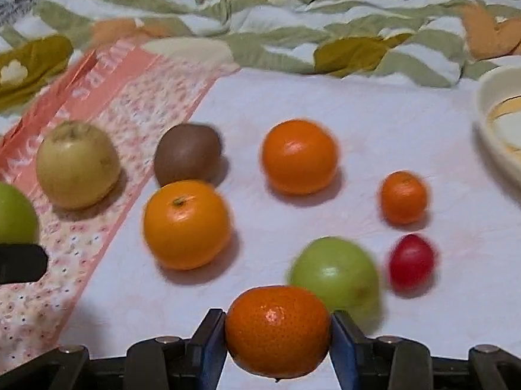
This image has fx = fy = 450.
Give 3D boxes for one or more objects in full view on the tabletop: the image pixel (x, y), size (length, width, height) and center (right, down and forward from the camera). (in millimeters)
orange fruit: [186, 224]; [54, 42, 47]; [-45, 25, 280] mm
orange fruit: [404, 197]; [30, 25, 29]; [96, 5, 288] mm
orange fruit: [299, 157]; [52, 40, 43]; [29, -21, 317] mm

